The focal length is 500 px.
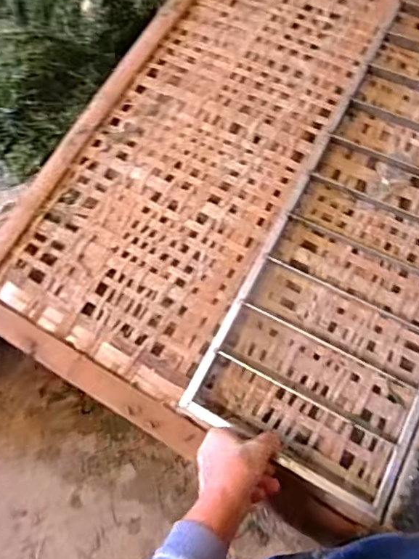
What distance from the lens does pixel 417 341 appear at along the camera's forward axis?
1.870ft

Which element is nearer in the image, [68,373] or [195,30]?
[68,373]

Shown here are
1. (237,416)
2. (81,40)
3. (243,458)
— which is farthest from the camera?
(81,40)

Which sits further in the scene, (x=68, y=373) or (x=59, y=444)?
(x=59, y=444)

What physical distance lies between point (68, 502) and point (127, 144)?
0.98 metres

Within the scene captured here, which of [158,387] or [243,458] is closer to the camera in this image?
[243,458]

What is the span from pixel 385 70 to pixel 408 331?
1.221 feet

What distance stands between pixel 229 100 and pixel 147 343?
36.5 cm

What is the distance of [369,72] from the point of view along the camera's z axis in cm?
65.7

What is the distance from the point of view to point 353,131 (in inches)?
26.28

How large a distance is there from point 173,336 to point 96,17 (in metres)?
0.75

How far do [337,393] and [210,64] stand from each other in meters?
0.52

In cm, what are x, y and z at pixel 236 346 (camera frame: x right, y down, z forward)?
(3.7, 8.0, 63.2)

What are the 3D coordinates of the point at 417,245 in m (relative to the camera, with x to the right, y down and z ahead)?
(0.266, -0.045, 0.599)

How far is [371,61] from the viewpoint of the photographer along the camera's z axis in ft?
2.19

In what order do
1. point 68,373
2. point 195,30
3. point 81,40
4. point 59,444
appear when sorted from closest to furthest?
point 68,373
point 195,30
point 81,40
point 59,444

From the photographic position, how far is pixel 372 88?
0.67 m

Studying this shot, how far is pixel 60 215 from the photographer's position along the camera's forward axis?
2.474ft

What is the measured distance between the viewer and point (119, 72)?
2.624ft

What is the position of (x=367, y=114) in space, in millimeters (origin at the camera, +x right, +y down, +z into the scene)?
(225, -238, 661)

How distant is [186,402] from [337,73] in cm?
50.1

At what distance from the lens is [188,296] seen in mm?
661

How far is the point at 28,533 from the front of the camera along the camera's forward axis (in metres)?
1.34
